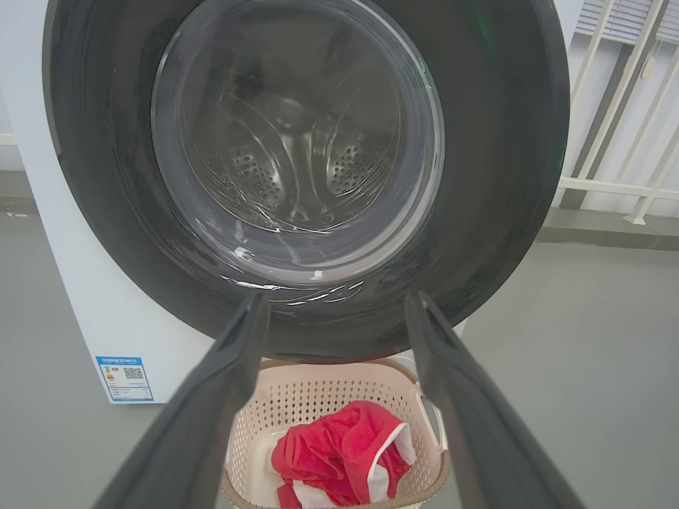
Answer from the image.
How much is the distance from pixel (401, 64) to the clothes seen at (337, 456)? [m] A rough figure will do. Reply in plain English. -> A straight line from pixel (401, 64) to the clothes seen at (337, 456) would be 0.48 metres long.
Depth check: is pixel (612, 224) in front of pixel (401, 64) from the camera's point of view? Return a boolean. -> false
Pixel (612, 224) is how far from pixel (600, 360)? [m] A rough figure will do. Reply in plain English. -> The distance of pixel (600, 360) from pixel (612, 224) is about 0.82 metres.
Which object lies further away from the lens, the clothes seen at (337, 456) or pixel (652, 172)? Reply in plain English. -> Comparing the clothes seen at (337, 456) with pixel (652, 172), the object at greater depth is pixel (652, 172).
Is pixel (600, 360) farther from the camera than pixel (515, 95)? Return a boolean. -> true
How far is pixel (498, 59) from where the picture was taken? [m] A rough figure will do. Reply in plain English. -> In camera coordinates, pixel (498, 59) has a depth of 0.34 metres.
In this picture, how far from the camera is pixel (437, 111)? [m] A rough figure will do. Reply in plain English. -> The distance from the camera to pixel (437, 111) is 0.40 metres.
